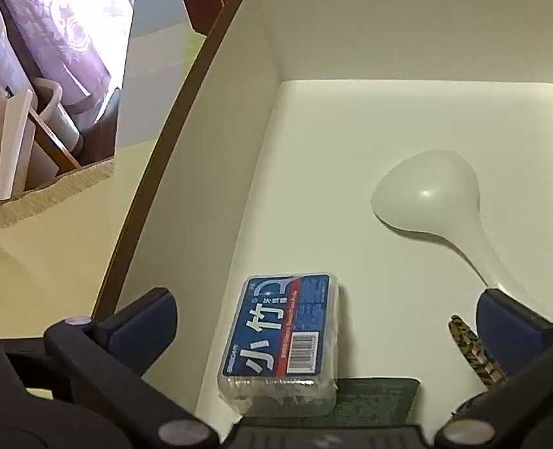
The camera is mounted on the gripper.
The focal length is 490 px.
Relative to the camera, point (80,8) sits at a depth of 137.0cm.
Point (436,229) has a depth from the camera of 29.5cm.
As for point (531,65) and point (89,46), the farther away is point (89,46).
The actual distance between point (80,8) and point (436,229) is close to 147.8cm.
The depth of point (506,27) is 30.8cm.
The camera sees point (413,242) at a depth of 30.8cm.
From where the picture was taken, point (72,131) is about 149.5cm away.
